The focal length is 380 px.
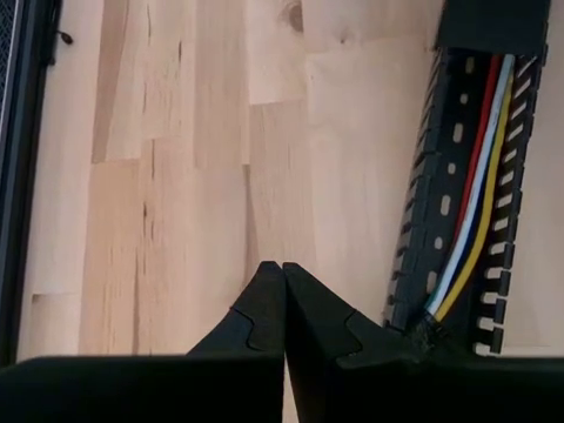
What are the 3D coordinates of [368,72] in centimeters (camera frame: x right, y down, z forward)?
(6.2, -10.0, 28.0)

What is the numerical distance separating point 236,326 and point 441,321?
0.553ft

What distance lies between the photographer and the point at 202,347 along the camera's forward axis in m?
0.060

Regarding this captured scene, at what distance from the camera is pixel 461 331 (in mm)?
206

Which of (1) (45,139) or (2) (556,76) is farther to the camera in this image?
(1) (45,139)

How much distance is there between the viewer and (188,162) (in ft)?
0.935

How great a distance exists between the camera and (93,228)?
0.285 meters

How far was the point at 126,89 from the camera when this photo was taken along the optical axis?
307 millimetres

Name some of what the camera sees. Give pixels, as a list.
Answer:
- cables (474, 201)

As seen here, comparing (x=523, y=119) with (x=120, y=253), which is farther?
(x=120, y=253)

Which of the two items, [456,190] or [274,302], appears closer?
[274,302]

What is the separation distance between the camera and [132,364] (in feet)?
0.110

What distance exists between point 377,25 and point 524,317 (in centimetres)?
22.0

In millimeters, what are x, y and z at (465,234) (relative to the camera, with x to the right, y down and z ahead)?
(97, 12, 208)

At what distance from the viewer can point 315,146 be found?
27.4 centimetres

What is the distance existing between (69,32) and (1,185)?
0.492 ft

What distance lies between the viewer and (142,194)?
28.5cm
